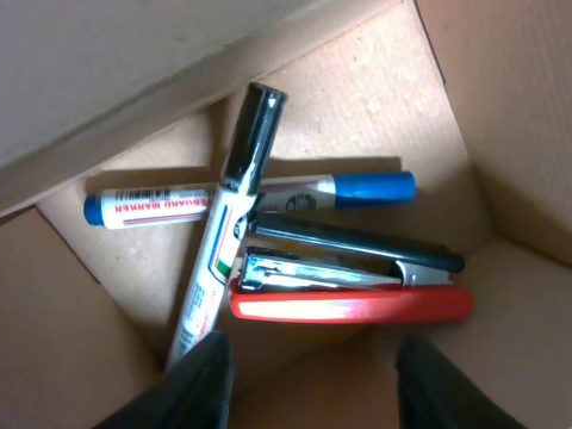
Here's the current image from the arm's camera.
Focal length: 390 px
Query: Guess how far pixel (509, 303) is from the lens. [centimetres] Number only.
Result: 16.0
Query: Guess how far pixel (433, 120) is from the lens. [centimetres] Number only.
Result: 18.4
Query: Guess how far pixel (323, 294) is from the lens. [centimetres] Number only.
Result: 14.4
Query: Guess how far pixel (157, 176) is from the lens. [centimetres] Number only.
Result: 17.0
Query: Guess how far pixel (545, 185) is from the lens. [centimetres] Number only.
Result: 14.8
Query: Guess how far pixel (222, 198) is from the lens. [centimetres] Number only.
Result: 13.4
